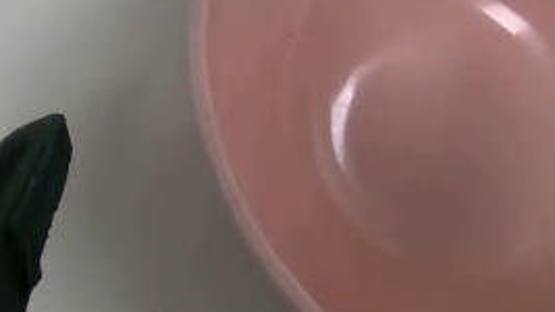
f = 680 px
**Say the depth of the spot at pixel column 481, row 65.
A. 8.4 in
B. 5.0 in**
A.

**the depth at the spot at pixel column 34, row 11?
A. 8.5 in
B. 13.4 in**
A.

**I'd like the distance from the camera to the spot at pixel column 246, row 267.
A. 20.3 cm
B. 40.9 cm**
A.

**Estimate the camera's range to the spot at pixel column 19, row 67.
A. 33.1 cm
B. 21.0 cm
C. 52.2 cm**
B.

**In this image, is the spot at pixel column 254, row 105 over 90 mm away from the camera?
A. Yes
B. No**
A.

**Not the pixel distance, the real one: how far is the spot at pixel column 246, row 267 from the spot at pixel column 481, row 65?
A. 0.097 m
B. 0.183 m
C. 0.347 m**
A.

